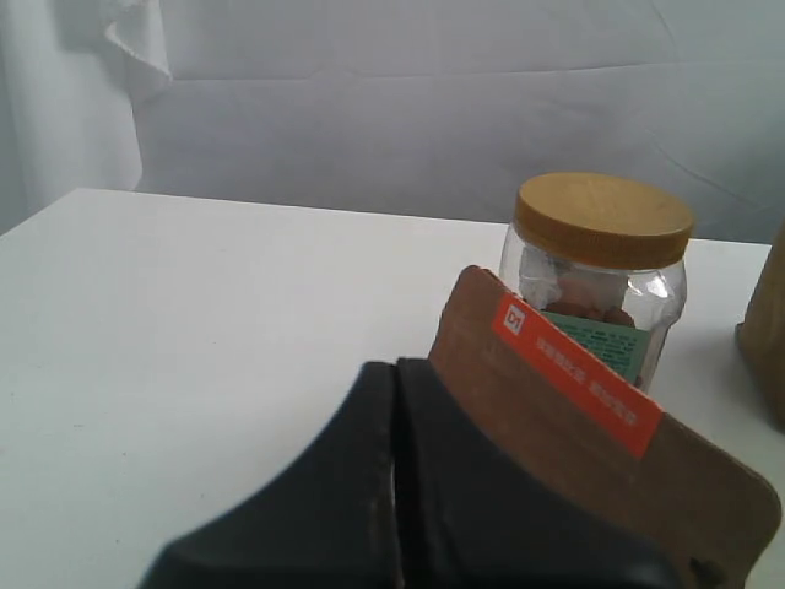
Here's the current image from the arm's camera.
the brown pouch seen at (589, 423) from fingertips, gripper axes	Right: 77 millimetres / down: 71 millimetres / forward: 103 millimetres
